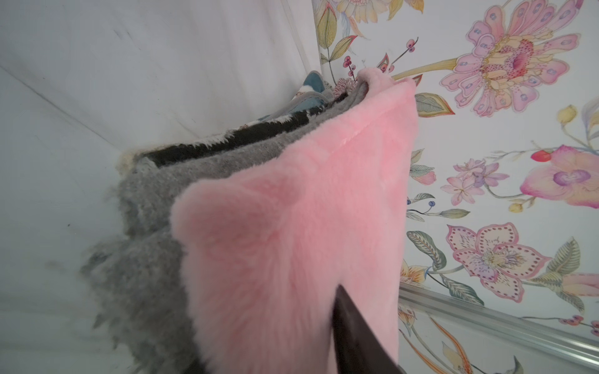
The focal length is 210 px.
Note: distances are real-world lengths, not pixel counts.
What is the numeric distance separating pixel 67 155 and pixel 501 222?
2.050 feet

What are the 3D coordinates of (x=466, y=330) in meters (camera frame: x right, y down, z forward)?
(0.393, 0.319, 0.472)

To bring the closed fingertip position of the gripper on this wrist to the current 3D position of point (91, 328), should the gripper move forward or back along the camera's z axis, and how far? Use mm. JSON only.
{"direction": "forward", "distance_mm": 59}

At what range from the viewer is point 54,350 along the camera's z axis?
140 mm

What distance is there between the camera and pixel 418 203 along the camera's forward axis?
48.0cm

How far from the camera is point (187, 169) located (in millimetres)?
105

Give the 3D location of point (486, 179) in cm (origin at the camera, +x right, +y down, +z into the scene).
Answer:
(36.7, 0.1, 39.5)

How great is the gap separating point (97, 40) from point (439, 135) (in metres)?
0.502

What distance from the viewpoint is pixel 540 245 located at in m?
0.386

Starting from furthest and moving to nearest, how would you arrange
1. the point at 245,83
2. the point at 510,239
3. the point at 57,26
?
the point at 510,239, the point at 245,83, the point at 57,26

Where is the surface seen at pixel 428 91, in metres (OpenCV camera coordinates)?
(0.256, -0.154, 0.394)

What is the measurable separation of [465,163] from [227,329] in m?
0.496

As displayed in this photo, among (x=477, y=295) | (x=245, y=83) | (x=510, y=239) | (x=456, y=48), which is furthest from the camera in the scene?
(x=477, y=295)

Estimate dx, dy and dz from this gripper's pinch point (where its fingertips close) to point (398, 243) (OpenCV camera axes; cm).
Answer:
(8.3, -0.3, 6.9)

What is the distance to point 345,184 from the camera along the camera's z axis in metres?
0.113

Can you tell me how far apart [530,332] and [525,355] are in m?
0.044

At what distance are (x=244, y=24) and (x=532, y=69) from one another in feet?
1.400

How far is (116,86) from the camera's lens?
160 millimetres

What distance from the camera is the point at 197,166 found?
109mm

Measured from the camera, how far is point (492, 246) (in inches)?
16.88

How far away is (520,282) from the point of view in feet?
1.386

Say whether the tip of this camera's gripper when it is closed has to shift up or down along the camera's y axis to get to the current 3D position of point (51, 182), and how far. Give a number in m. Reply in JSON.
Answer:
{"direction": "up", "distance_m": 0.049}

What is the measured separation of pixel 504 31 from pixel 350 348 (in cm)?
47.2

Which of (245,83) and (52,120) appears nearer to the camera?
(52,120)

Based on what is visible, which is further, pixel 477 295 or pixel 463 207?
pixel 477 295

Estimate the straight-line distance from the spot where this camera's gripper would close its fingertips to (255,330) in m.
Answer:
0.034
